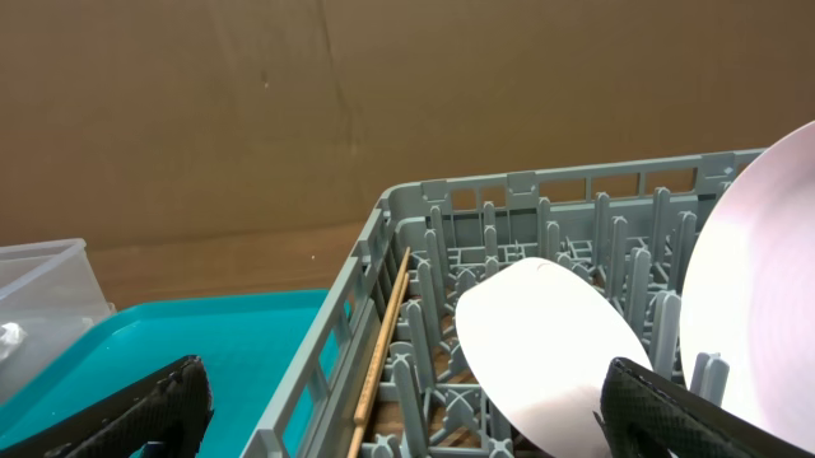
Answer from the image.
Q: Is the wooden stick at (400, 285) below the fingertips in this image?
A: no
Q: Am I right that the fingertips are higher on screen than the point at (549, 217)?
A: no
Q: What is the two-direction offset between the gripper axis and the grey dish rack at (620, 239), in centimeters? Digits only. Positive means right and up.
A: 18.5, -8.5
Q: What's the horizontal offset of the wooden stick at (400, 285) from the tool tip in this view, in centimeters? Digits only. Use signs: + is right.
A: -0.5
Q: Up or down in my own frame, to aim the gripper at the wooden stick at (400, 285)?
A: down
